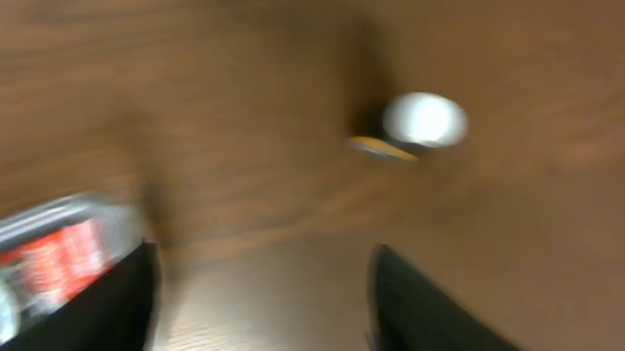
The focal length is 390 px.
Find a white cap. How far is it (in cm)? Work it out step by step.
Location: (424, 120)
Edges: (420, 145), (431, 94)
Size in pixels = √((431 − 420)² + (145 − 94)²) = 52 px
Physical size ≈ 3.3 cm
Depth = focal length × physical size / size in pixels = 390 × 3.3 / 52 = 24.8 cm
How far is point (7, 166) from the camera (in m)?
0.33
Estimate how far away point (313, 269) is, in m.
0.33
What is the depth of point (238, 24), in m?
0.36
